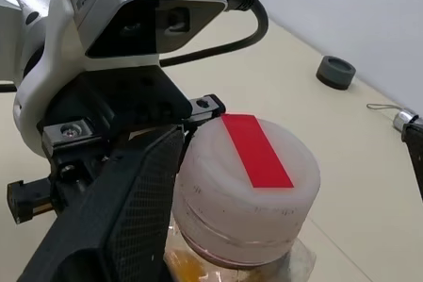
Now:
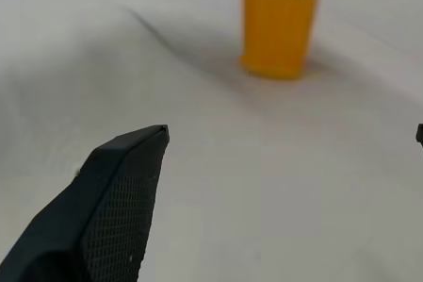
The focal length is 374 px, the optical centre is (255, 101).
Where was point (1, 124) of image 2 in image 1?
out of view
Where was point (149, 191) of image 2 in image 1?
on the gripper
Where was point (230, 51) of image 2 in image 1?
hidden
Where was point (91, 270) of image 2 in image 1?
on the gripper
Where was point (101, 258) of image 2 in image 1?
on the gripper
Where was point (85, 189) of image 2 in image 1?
on the gripper
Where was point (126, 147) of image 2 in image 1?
on the gripper
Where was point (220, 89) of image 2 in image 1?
hidden
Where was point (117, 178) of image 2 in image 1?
on the gripper
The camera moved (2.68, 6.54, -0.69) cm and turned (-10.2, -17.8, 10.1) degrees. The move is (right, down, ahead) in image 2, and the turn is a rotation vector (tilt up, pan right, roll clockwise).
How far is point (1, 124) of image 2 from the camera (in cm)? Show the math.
In image 1: out of view, so can't triangulate
Depth ≈ 28.3 cm
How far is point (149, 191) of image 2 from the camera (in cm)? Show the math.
In image 1: it moves with the camera, so can't triangulate
Depth ≈ 8.8 cm
